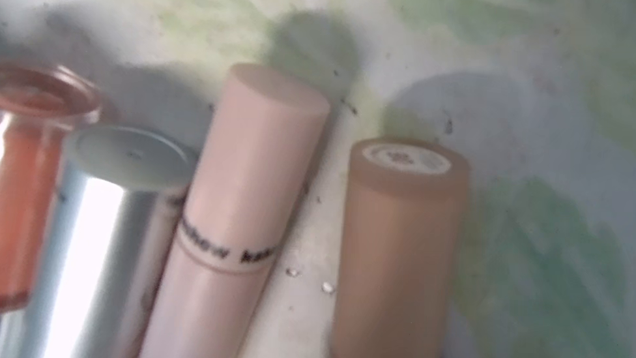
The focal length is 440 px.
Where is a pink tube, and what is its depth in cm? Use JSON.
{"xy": [237, 247], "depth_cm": 8.0}
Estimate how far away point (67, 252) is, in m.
0.082
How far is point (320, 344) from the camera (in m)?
0.099
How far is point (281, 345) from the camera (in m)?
0.101
